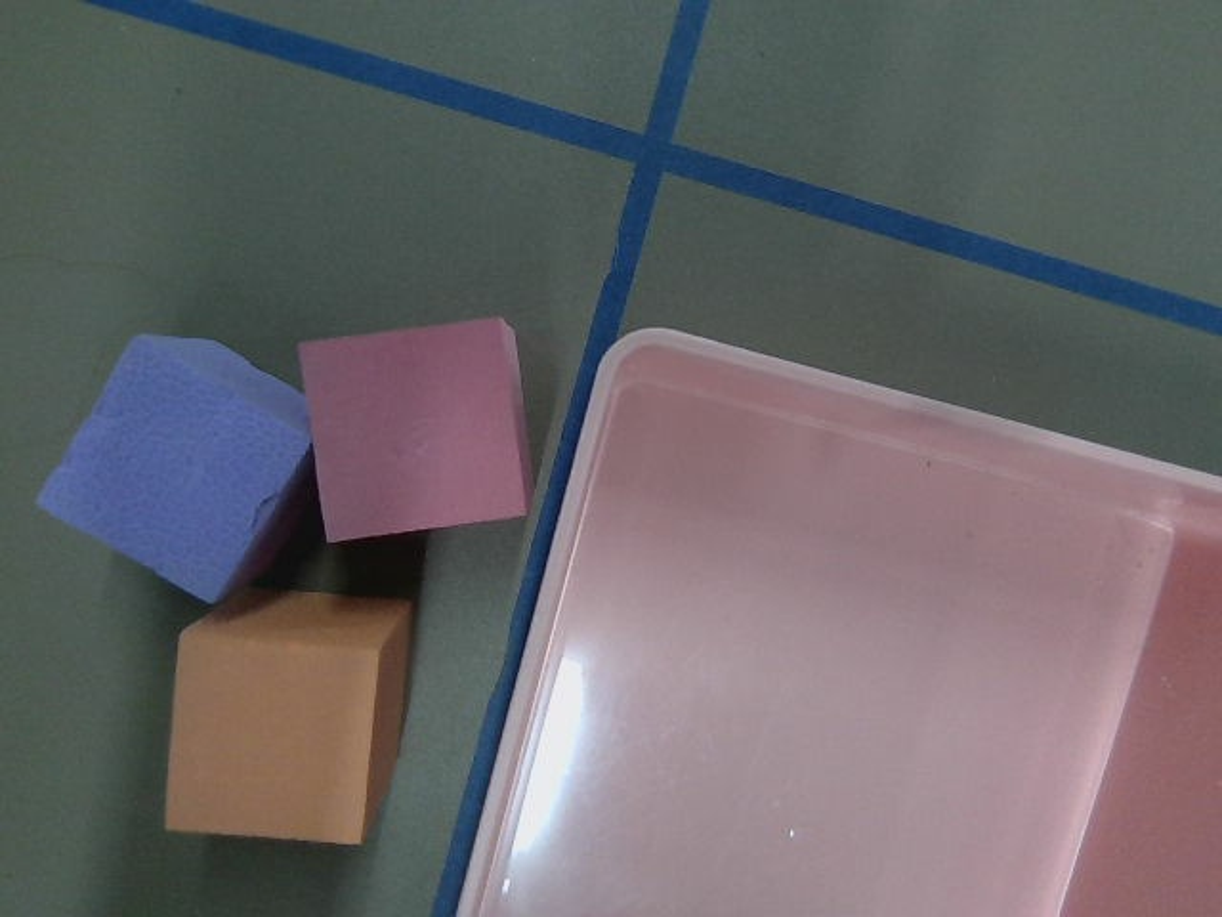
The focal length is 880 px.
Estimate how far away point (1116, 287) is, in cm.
33.1
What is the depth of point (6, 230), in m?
0.308
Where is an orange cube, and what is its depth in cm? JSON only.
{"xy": [291, 679], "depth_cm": 26.5}
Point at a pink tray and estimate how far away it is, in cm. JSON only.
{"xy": [871, 648], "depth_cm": 33.8}
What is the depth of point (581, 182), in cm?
31.7
